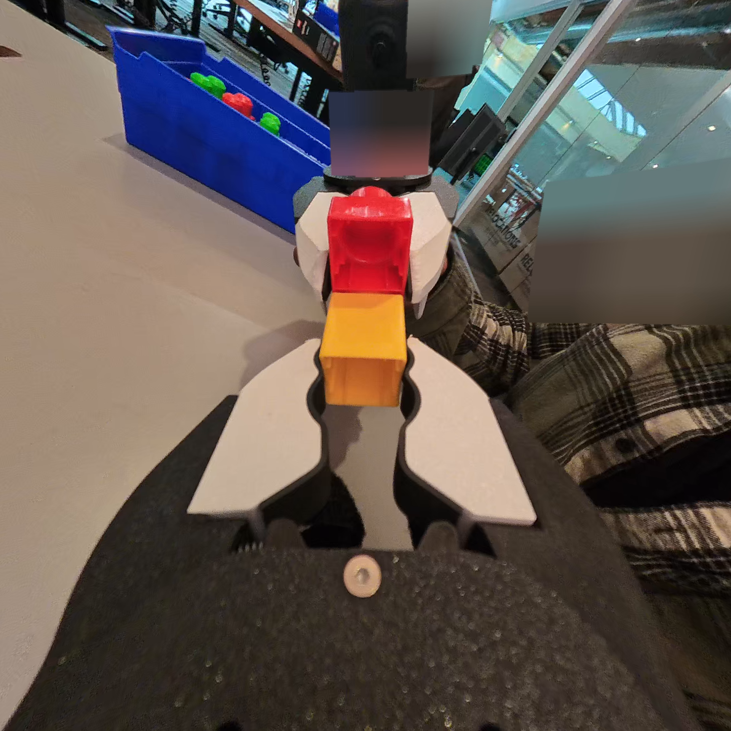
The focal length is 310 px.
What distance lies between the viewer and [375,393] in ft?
0.403

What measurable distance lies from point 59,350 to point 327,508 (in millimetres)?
206

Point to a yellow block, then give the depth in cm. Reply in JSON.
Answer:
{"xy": [363, 348], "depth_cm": 11.3}

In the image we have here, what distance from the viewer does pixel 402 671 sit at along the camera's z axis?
40 mm

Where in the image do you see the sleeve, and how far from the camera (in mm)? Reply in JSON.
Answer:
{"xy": [593, 395], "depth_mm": 277}

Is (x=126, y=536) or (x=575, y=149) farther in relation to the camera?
(x=575, y=149)

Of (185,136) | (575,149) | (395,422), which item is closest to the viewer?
(395,422)

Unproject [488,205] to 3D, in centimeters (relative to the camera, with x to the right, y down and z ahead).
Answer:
(161.0, -209.4, 402.0)

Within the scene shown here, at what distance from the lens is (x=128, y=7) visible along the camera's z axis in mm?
2734

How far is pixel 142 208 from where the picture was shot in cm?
31.8

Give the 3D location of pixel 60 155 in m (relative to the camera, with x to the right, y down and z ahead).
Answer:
(-0.305, -0.210, 0.307)

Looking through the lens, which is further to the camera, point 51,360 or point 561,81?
point 561,81

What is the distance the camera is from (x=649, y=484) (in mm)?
232

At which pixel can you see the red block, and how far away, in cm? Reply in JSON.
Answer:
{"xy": [369, 245], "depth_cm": 11.9}

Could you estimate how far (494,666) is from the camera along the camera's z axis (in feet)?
0.135

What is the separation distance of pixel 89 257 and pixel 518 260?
3.632 metres

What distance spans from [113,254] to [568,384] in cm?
43.5

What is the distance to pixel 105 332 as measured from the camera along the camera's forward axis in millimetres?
220

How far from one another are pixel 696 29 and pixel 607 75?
629 mm

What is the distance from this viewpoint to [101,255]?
25.9 centimetres

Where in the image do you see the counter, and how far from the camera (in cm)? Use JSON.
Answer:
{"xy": [118, 296], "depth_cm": 24.3}
